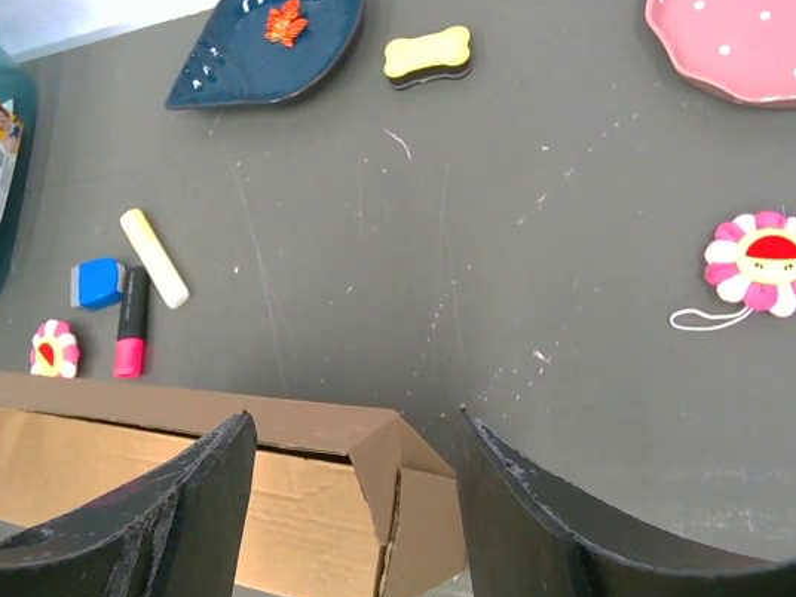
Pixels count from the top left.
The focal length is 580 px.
Shifting the gripper to the camera's right: is that moving closer to the flower toy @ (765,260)?
Answer: Yes.
For a narrow frame that holds only half the photo, right or left, which half should go in so the flower toy is excluded?
Answer: Left.
